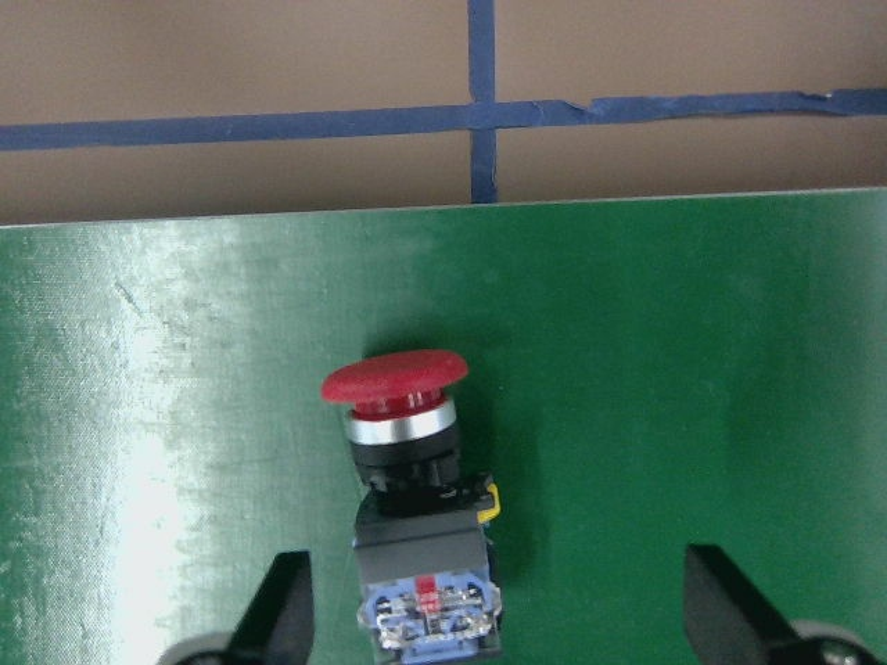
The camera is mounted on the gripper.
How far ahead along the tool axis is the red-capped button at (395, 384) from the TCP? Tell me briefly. 0.4 in more.
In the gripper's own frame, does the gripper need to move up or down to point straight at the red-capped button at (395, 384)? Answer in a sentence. You'd move up.
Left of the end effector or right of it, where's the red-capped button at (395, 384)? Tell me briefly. Going by the photo, left.
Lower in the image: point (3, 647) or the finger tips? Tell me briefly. Point (3, 647) is lower in the image.
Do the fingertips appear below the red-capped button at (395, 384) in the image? Yes.
